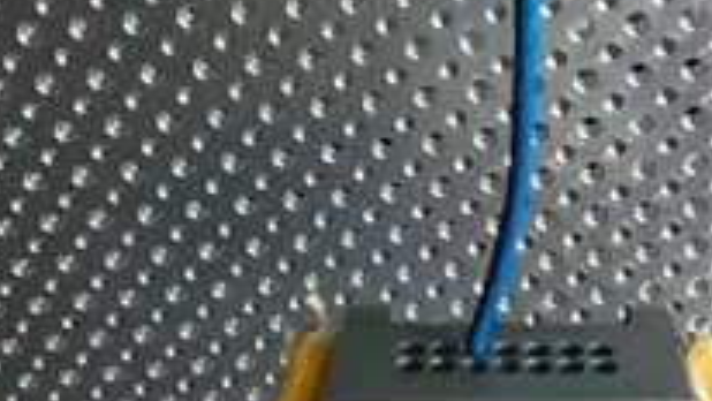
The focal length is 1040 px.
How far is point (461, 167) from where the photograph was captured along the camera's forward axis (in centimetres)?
41.1

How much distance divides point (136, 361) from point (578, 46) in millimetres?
244

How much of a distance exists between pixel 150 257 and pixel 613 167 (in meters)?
0.196

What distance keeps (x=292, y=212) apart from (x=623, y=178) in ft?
0.442

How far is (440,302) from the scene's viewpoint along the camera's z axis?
445 mm

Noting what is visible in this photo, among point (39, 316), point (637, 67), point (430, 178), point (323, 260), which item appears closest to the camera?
point (637, 67)

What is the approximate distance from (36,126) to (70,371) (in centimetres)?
12.5

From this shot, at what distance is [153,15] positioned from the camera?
15.42 inches

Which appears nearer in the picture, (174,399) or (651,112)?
(651,112)

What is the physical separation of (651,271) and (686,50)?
0.099 m

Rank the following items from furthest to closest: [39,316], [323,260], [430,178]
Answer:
[39,316] → [323,260] → [430,178]

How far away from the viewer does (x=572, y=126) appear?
39.2 cm

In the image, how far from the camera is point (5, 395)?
1.642 ft

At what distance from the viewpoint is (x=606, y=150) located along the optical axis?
1.301 ft

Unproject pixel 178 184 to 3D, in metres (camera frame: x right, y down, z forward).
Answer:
(-0.070, -0.006, 0.429)

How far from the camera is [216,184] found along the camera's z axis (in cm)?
43.1

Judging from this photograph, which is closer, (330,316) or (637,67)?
(637,67)

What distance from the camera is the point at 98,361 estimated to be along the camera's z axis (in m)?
0.483

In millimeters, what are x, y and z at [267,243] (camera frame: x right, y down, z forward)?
(-36, 18, 439)

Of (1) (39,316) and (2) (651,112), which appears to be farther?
(1) (39,316)

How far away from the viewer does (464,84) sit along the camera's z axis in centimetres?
39.0

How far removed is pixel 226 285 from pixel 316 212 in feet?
0.187

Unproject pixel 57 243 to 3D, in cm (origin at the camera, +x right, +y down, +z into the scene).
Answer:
(-12.2, 1.8, 45.1)
